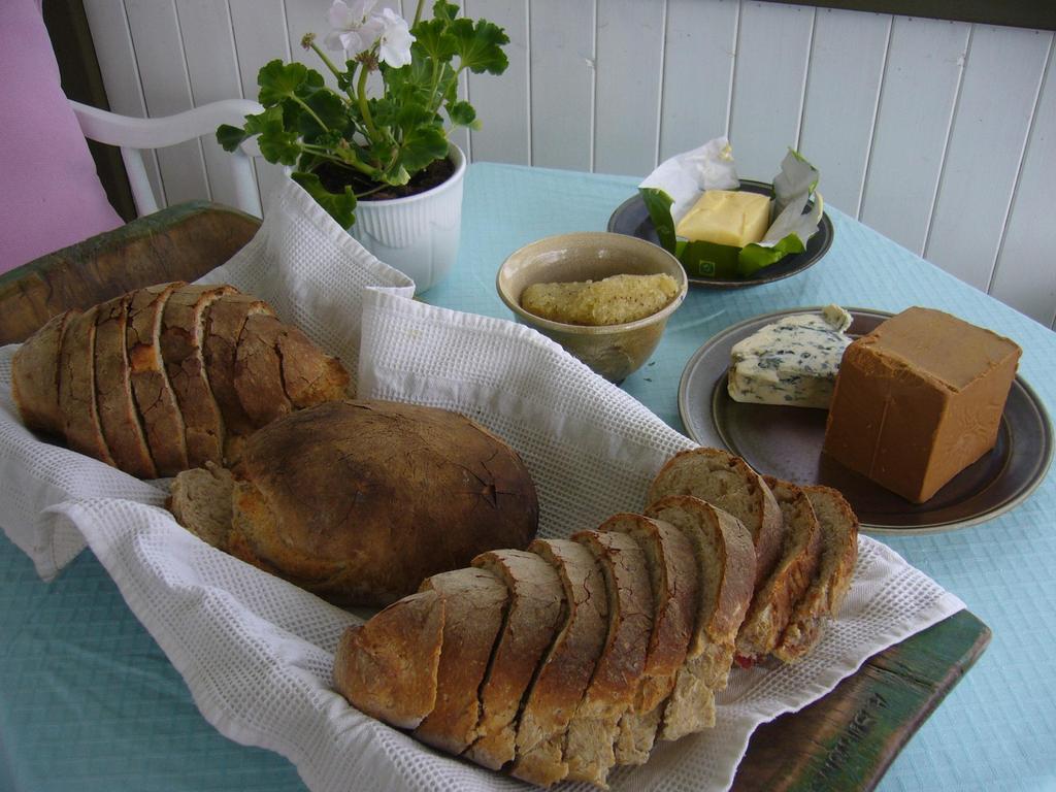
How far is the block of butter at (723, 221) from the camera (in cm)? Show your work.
Endpoints: (679, 220), (766, 230)
Real size ≈ 12.1 cm
Size in the image = √((766 - 679)² + (230 - 220)²) = 88 px
Focal length ≈ 940 px
Distance = focal length · real size / size in the image = 940 · 12.1 / 88 = 129.2 cm
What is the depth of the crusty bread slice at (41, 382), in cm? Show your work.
Endpoints: (65, 312), (47, 438)
Real size ≈ 12.6 cm
Size in the image = √((65 - 47)² + (438 - 312)²) = 127 px
Distance = focal length · real size / size in the image = 940 · 12.6 / 127 = 93.3 cm
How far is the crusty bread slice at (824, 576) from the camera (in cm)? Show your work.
Endpoints: (824, 486), (793, 661)
Real size ≈ 13.8 cm
Size in the image = √((824 - 793)² + (661 - 486)²) = 178 px
Distance = focal length · real size / size in the image = 940 · 13.8 / 178 = 72.9 cm
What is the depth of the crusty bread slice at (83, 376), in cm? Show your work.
Endpoints: (78, 312), (90, 456)
Real size ≈ 13.9 cm
Size in the image = √((90 - 78)² + (456 - 312)²) = 144 px
Distance = focal length · real size / size in the image = 940 · 13.9 / 144 = 90.7 cm
